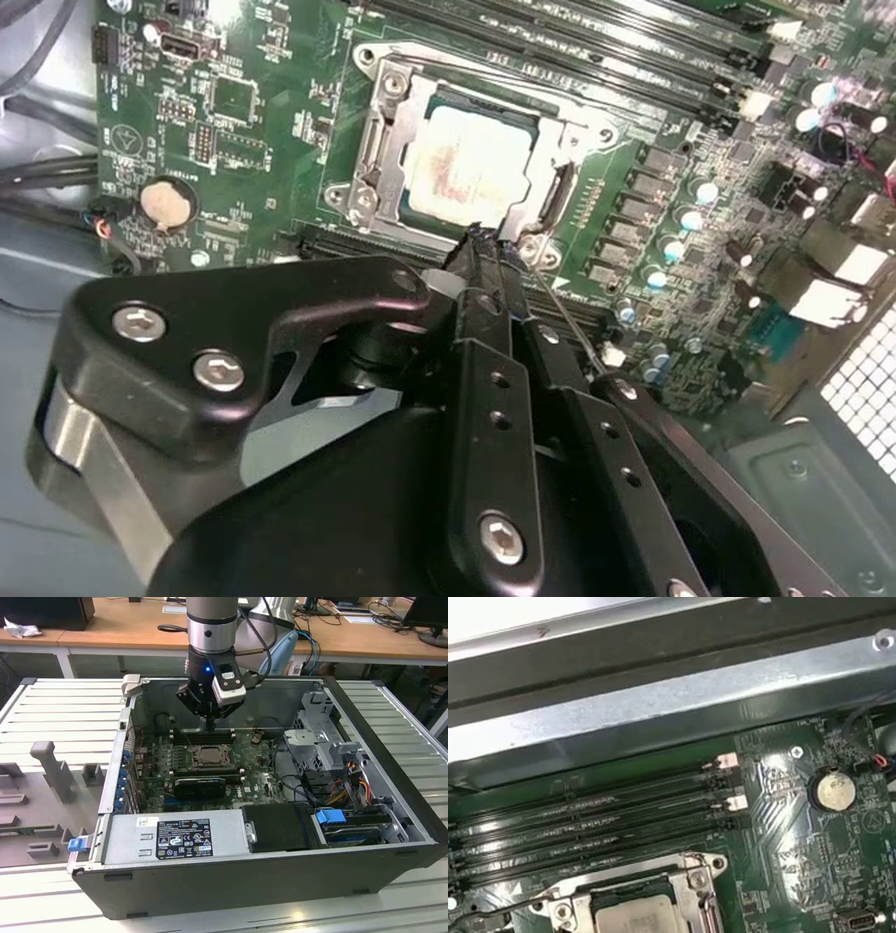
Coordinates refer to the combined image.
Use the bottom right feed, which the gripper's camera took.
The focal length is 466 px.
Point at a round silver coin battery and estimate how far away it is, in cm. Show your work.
Pixel: (831, 789)
Edge pixels: (811, 791), (856, 791)
Size in the image = 856 - 811 = 45 px
Real size ≈ 2.3 cm
Depth = focal length * real size / size in the image = 466 * 2.3 / 45 = 23.8 cm
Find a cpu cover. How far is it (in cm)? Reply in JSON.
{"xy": [712, 928], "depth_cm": 23.1}
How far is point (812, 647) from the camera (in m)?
0.09
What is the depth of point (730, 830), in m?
0.24
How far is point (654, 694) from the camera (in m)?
0.09
